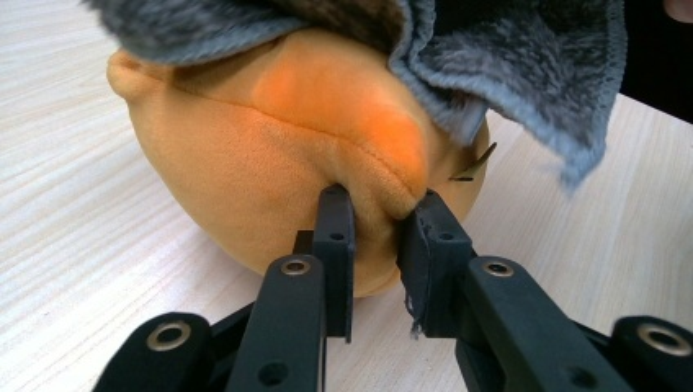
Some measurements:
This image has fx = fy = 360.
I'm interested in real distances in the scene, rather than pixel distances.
- Measure how far the spot at x=612, y=54 and the spot at x=200, y=175 are from each other.
- The real-world distance between the spot at x=612, y=54 and the spot at x=200, y=175 is approximately 4.9 inches.
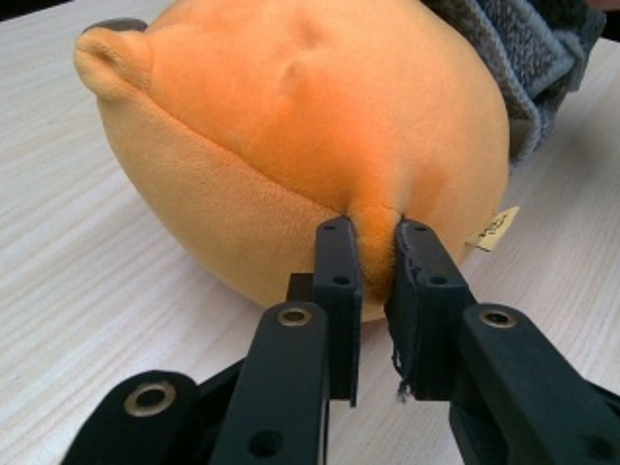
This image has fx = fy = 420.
- Measure how far the spot at x=347, y=372 and the spot at x=107, y=192 are from each other.
- The real-world distance between the spot at x=347, y=372 and the spot at x=107, y=192 is approximately 7.0 inches.
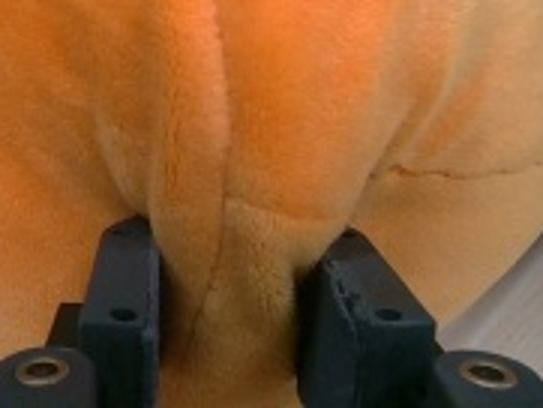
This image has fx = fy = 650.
- Measure how far the spot at x=7, y=91 and the spot at x=460, y=22 are from each other.
- The real-world distance between the spot at x=7, y=91 and the spot at x=460, y=22 is approximately 2.7 inches.
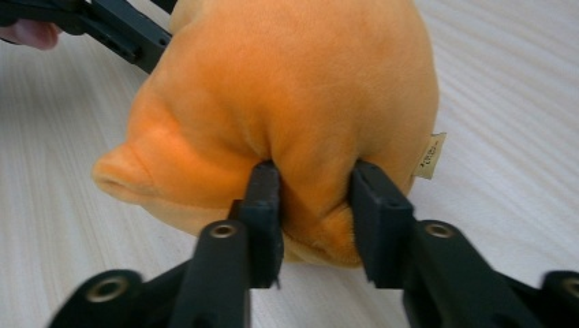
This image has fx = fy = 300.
- Measure how far the spot at x=519, y=250 and the spot at x=503, y=201 are from each other.
- The real-world distance between the spot at x=519, y=250 and the spot at x=503, y=201 is approximately 0.9 inches.
